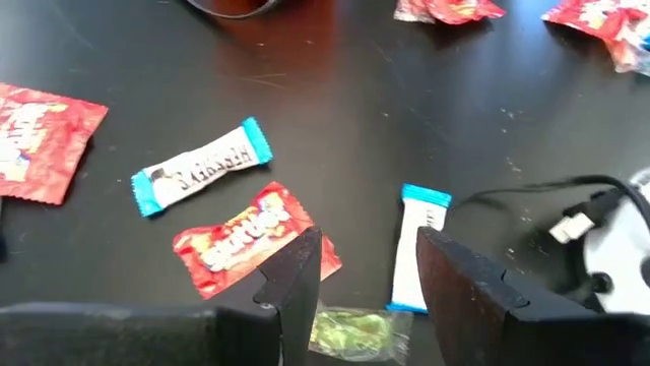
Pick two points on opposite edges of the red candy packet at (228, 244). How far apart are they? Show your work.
Real span ~ 7.9 cm
Edges: (188, 269), (299, 203)
Span in pixels = sqrt((299 - 188)**2 + (269 - 203)**2) = 129 px
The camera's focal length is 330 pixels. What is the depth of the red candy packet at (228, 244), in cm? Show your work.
Depth = focal length * real span / span in pixels = 330 * 7.9 / 129 = 20.2 cm
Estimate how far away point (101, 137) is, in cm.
24.0
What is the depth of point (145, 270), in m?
0.201
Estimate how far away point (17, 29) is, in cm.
27.9
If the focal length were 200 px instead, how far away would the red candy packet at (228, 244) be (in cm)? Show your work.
Depth = focal length * real span / span in pixels = 200 * 7.9 / 129 = 12.2 cm
